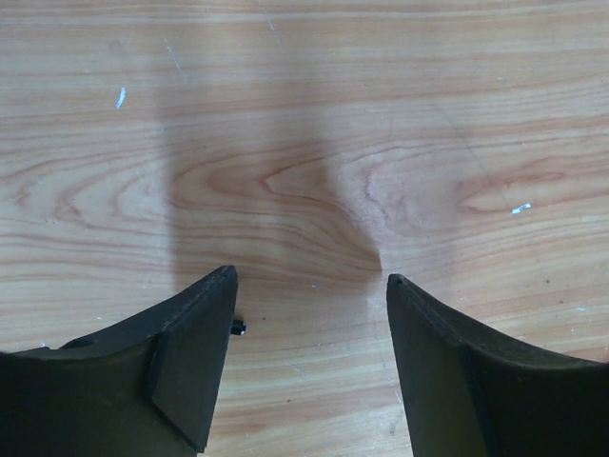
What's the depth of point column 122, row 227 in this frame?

Somewhere near 141 mm.

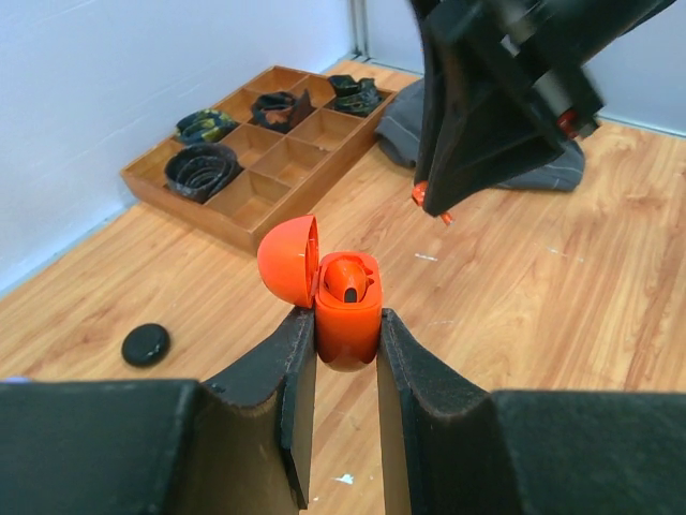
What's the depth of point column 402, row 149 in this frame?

Somewhere near 573 mm.

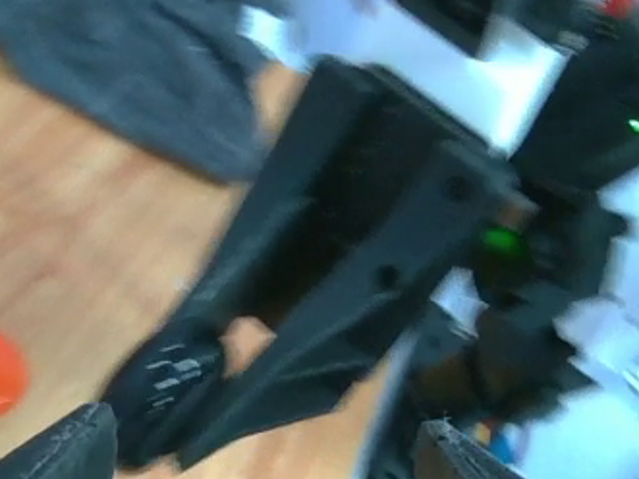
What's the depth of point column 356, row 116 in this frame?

Somewhere near 236 mm.

